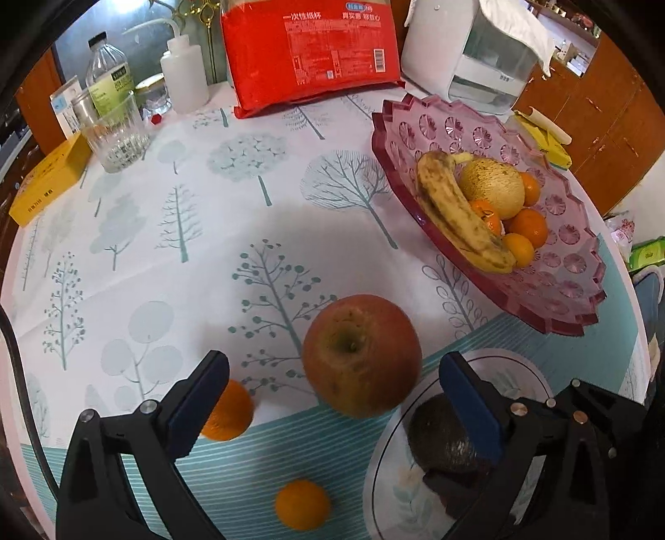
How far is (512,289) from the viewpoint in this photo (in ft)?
0.56

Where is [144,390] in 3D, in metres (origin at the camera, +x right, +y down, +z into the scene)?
(-0.135, 0.079, 0.136)

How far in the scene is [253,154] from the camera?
0.24 meters

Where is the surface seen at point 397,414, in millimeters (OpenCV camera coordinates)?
(45, 89, 151)

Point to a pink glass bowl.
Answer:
(553, 299)

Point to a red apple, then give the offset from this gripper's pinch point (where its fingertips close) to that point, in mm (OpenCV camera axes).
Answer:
(360, 354), offset (14, -1, -17)

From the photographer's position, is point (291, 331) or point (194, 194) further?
point (194, 194)

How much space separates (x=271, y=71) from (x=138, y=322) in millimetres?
297

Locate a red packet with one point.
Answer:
(312,50)

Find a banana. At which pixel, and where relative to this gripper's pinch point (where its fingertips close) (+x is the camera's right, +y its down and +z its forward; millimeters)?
(455, 212), offset (89, -84, 32)

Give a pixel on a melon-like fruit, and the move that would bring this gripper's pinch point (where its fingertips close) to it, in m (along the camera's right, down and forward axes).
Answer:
(495,187), offset (0.146, -0.118, 0.052)

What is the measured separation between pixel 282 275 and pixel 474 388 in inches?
5.72

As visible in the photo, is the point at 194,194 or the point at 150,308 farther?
the point at 194,194

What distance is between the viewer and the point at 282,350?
0.533 ft

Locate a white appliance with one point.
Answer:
(457, 46)

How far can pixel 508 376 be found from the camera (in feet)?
0.55

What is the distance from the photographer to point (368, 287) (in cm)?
18.7

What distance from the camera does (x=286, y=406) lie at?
148 millimetres

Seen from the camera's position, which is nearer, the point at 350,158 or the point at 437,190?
the point at 437,190

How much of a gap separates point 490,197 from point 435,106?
4.99 inches

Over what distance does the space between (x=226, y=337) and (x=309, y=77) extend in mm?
310

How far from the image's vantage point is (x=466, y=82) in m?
0.30

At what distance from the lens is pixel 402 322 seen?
0.12m
